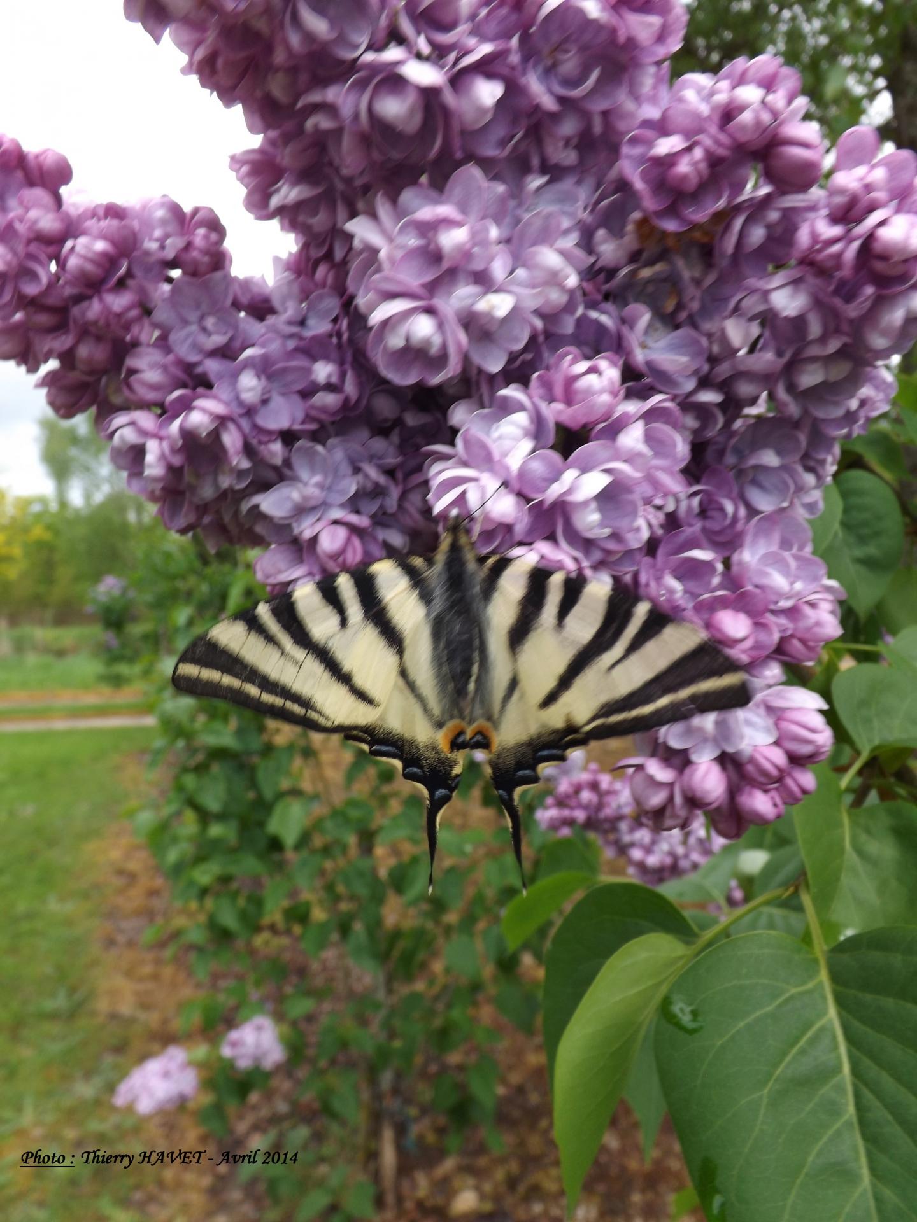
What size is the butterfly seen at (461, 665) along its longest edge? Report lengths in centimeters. 6.3
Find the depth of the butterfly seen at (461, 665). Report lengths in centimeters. 13.5
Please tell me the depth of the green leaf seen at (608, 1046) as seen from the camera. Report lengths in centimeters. 14.7
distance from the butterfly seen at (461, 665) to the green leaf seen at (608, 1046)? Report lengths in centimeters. 5.3
